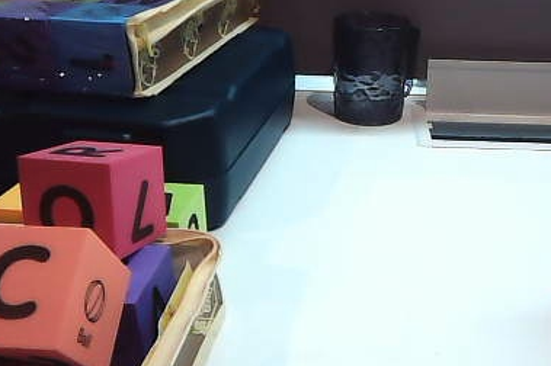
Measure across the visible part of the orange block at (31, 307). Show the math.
Actual size ≈ 5.4 cm
Endpoints: (20, 361), (50, 226)
Size in pixels = √((50 − 20)² + (361 − 226)²) = 138 px
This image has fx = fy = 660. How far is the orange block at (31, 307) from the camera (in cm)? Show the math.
Depth = focal length × actual size ÷ size in pixels = 660 × 5.4 ÷ 138 = 25.8 cm
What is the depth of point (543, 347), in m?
0.370
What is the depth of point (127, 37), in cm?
42.8
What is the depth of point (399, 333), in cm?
37.8
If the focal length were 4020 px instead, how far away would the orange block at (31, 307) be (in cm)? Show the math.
Depth = focal length × actual size ÷ size in pixels = 4020 × 5.4 ÷ 138 = 157.3 cm
